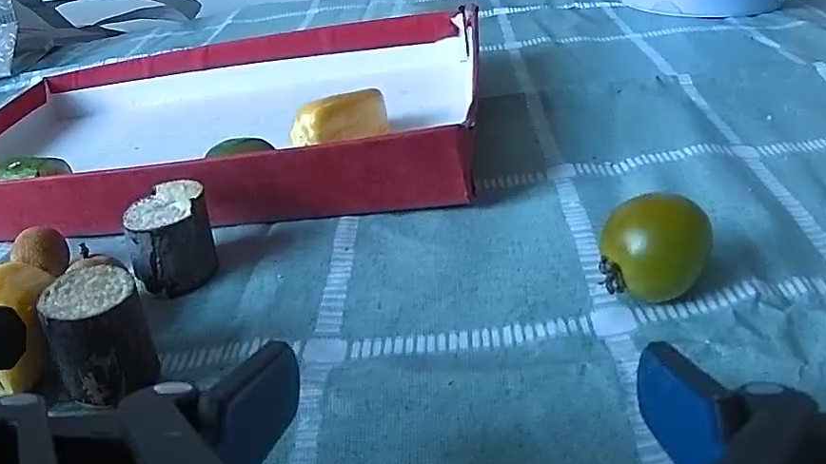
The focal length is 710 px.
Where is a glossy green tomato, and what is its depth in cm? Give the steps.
Position in the image: (657, 247)
Endpoints: (599, 248), (711, 248)
Span in pixels = 711 − 599 = 112 px
Real span ≈ 3.5 cm
Depth = focal length × real span / span in pixels = 710 × 3.5 / 112 = 22.2 cm
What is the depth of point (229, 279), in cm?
25.5
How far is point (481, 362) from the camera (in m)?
0.20
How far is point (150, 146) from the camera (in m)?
0.38
